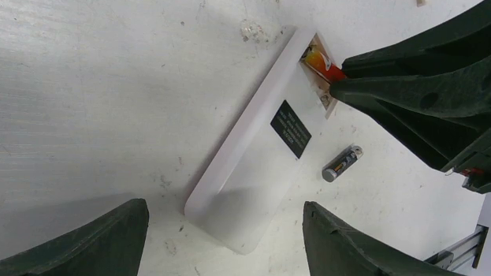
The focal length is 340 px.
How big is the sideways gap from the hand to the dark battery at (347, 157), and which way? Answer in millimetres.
90 mm to the right or so.

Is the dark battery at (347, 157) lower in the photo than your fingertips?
No.

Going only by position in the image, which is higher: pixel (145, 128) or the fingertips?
Pixel (145, 128) is higher in the image.

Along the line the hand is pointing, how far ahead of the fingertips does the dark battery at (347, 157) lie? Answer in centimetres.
Around 9.2 cm forward.

